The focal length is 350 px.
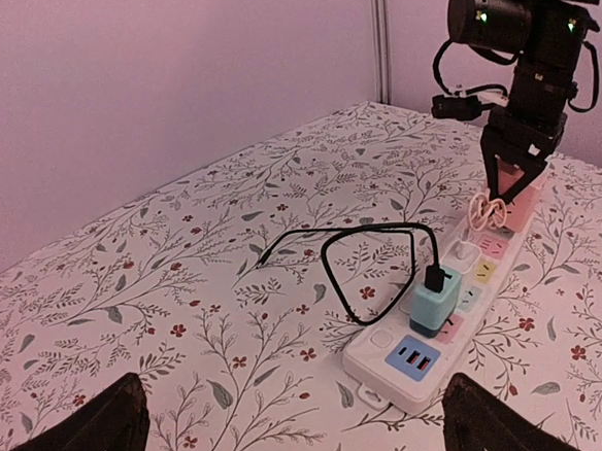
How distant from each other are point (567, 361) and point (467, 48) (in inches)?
27.80

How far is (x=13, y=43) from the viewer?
336mm

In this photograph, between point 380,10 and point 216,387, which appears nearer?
point 216,387

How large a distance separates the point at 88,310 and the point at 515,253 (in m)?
0.494

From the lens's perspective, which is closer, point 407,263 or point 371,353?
point 371,353

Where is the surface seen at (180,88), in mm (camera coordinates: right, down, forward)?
(-208, -239, 554)

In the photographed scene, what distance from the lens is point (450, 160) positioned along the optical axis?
22.63 inches

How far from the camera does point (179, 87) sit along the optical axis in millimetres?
552

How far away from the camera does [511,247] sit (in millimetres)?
335

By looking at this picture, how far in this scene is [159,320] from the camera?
346mm

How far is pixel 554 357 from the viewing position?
0.822ft

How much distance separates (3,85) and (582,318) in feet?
2.564

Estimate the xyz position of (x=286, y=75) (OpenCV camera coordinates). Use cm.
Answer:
(-3.1, -31.5, 69.3)

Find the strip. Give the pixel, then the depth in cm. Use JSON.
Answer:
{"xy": [410, 374], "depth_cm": 24.0}

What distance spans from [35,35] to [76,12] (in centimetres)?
7.1

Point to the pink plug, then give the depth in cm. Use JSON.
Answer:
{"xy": [525, 205], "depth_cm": 30.3}

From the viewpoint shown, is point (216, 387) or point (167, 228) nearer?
point (216, 387)

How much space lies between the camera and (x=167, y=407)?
0.263m

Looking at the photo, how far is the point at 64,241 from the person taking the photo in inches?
19.33
